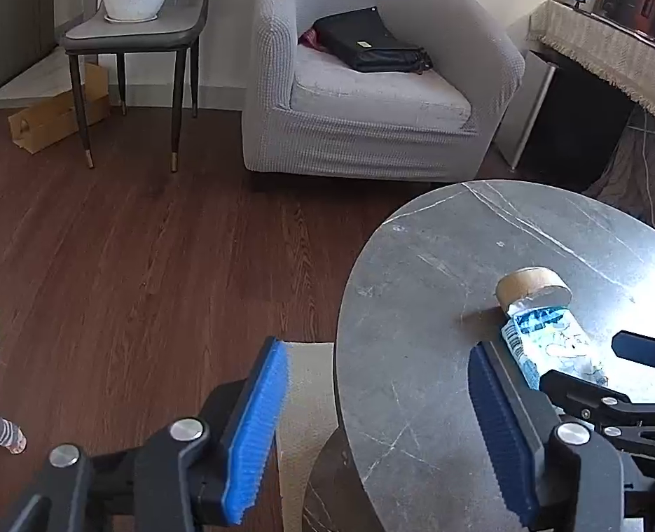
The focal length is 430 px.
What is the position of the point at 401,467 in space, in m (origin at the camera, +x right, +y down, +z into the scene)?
(0.034, 0.101, 0.196)

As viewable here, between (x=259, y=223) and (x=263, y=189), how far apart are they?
0.548 feet

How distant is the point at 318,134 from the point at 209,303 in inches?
19.13

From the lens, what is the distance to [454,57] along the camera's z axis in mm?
1099

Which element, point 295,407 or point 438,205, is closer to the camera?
point 438,205

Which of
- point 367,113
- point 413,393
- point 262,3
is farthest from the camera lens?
point 367,113

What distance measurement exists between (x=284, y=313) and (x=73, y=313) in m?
0.480

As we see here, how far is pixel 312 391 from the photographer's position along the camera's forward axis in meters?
0.796

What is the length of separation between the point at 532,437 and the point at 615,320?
0.284m

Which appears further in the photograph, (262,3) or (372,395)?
(262,3)

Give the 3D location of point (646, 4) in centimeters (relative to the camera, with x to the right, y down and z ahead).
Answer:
(124.3, -103.7, 111.8)

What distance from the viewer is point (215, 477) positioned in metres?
0.077

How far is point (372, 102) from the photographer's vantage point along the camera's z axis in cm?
99.4

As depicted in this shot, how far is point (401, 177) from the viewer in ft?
3.826

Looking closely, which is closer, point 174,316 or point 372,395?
point 372,395

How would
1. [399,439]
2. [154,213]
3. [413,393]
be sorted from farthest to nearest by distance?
[154,213], [413,393], [399,439]

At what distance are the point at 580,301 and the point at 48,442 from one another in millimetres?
834

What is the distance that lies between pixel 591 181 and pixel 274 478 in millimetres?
1710

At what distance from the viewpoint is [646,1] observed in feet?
3.636

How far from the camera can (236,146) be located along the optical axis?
141.0 cm

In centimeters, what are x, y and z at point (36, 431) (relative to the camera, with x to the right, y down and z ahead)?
(-54.7, 31.2, 62.3)

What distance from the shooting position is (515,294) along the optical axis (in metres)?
0.262

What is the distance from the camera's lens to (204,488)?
74 millimetres
